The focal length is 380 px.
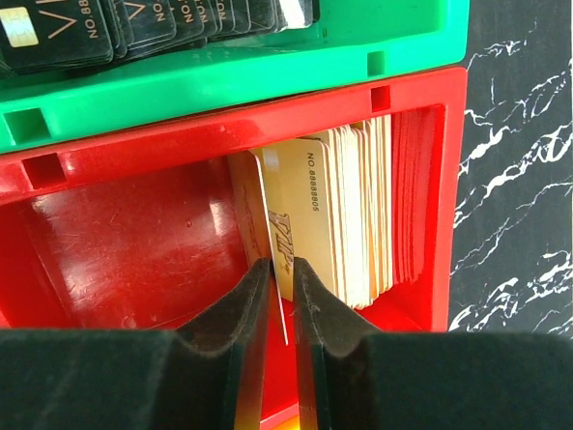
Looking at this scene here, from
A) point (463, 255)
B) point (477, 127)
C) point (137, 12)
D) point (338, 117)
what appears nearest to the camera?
point (338, 117)

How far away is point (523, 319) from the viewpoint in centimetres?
35.1

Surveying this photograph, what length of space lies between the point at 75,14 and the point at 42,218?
81mm

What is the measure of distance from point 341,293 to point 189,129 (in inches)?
4.12

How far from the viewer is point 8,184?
0.262 feet

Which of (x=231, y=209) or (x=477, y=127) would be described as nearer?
(x=231, y=209)

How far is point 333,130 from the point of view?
0.137 m

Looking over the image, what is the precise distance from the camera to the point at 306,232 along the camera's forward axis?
0.161 m

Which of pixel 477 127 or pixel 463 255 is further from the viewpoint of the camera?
pixel 463 255

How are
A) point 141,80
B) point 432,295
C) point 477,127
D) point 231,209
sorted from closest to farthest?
1. point 141,80
2. point 432,295
3. point 231,209
4. point 477,127

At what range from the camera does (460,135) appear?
0.130 metres

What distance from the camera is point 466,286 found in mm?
297

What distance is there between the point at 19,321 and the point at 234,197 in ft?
0.321

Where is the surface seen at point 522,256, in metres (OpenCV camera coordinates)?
(0.197, 0.035, 0.315)

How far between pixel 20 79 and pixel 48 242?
0.065 meters

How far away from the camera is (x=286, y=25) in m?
0.156

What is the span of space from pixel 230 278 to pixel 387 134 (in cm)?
10.9

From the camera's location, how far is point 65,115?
0.081 m

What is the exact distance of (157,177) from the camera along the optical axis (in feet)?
0.549

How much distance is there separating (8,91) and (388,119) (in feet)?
0.454

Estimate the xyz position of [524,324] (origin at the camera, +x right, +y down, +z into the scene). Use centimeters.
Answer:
(22.5, 10.3, 35.6)

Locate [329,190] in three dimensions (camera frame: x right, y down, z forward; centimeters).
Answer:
(1.6, -0.9, 14.5)

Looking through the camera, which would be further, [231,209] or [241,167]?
[231,209]
